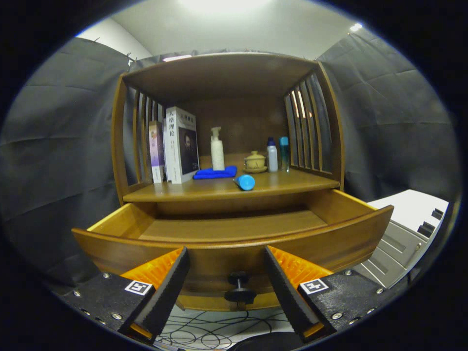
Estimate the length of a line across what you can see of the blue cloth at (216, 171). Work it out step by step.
Actual size: about 13.6 cm
Edges: (196, 173), (237, 171)
Size in pixels = sqrt((237 - 196)^2 + (173 - 171)^2) = 41 px
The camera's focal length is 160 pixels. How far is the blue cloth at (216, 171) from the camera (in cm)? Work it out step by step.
Distance from the camera = focal length * actual size / size in pixels = 160 * 13.6 / 41 = 53.1 cm
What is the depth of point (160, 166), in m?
0.497
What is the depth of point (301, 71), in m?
0.320
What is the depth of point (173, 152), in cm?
44.9
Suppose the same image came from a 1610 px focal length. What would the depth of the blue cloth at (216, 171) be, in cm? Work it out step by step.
Distance from the camera = focal length * actual size / size in pixels = 1610 * 13.6 / 41 = 534.0 cm
